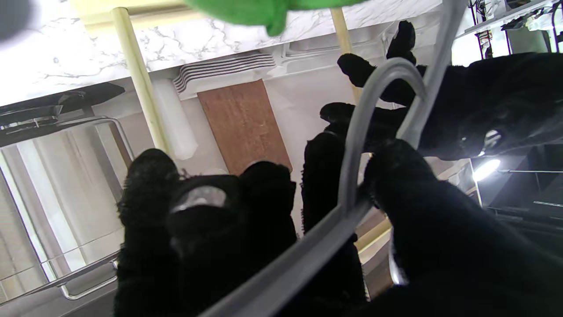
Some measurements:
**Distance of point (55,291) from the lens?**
38.0 cm

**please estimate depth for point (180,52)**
40.3 cm

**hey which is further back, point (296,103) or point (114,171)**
Point (296,103)

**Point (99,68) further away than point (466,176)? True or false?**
False

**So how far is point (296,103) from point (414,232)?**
57.6 cm

